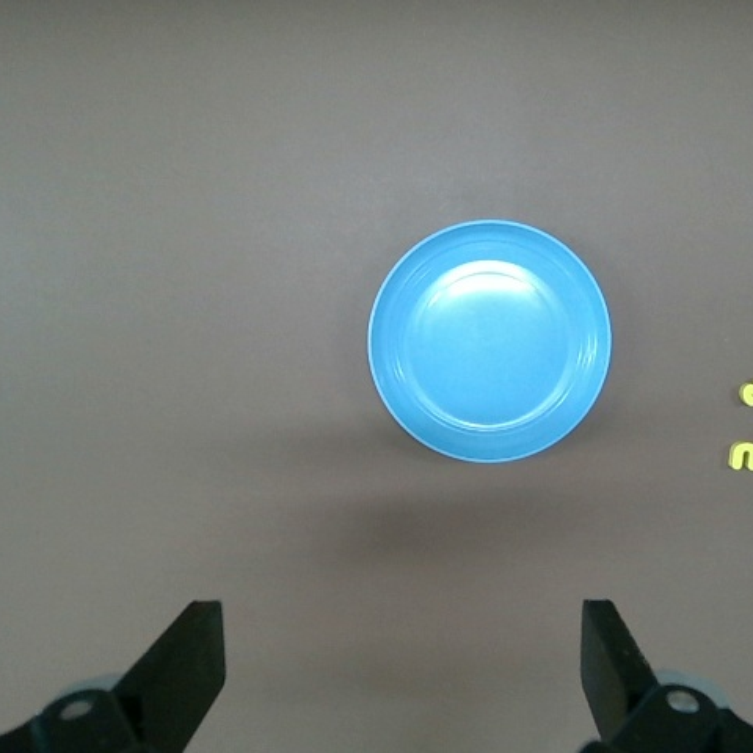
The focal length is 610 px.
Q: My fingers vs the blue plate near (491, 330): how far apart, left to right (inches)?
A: right: 2.0
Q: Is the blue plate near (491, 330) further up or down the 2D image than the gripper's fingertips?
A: up
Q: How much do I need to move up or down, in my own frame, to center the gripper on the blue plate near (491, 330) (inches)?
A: up: 3.0
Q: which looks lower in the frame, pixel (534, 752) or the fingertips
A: pixel (534, 752)
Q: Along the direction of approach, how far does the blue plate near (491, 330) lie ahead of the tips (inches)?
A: 13.9
